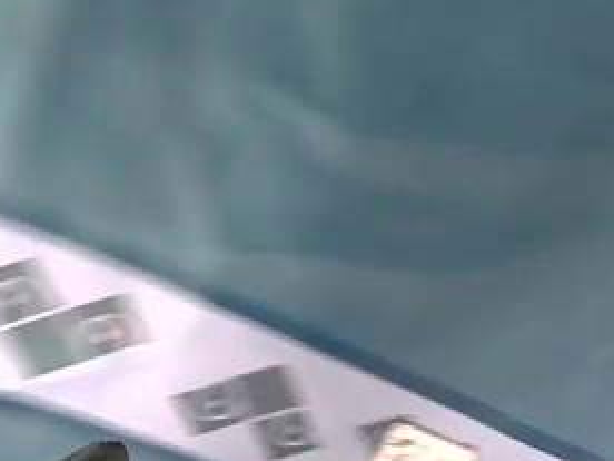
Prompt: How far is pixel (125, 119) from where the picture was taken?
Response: 206 mm

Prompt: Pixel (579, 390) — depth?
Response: 246 mm

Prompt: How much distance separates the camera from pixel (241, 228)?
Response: 218 mm

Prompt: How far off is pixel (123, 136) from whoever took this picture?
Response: 207 mm

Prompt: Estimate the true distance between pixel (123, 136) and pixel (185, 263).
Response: 34 mm

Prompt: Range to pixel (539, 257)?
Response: 228 mm

